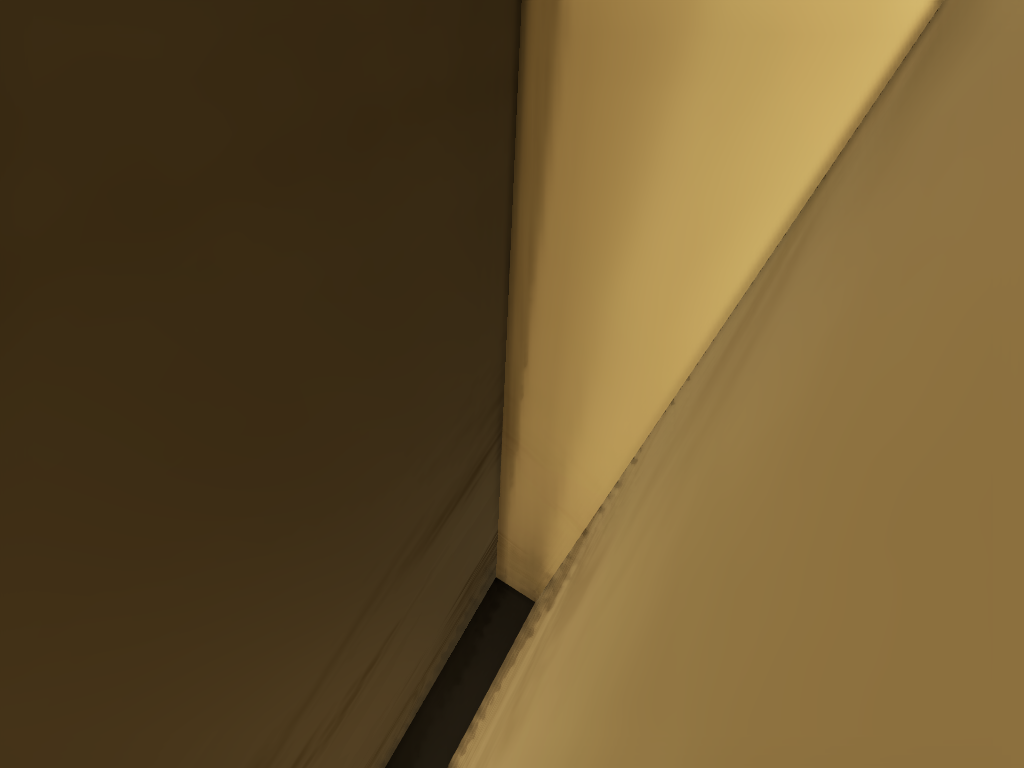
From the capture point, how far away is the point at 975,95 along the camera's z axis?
90 millimetres

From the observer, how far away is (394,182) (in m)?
0.226

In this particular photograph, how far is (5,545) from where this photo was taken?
0.147m

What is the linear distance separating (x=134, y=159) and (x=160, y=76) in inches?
0.81

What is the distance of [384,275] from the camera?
0.254 meters

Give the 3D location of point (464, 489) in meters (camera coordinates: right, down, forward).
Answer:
(-0.060, 0.134, 0.659)

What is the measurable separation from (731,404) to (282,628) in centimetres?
33.6

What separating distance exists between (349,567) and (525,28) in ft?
1.255

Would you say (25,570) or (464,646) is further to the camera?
(464,646)

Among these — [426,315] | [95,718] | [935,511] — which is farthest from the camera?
[426,315]

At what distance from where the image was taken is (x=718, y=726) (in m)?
0.060

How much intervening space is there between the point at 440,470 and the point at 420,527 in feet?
0.268

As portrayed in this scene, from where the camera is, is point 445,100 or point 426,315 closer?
point 445,100

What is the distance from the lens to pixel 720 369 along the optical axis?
230 millimetres

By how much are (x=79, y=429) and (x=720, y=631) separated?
6.83 inches

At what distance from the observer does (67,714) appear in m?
0.204

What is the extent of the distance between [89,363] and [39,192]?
48 millimetres

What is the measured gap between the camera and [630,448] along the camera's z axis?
53.7 cm

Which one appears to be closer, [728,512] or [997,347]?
[997,347]

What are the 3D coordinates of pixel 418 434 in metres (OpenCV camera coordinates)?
(-0.073, 0.040, 0.408)

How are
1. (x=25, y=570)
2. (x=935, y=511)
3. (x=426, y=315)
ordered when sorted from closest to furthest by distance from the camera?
(x=935, y=511), (x=25, y=570), (x=426, y=315)

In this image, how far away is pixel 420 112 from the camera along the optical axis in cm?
21.8

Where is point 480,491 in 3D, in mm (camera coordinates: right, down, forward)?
(-46, 158, 765)
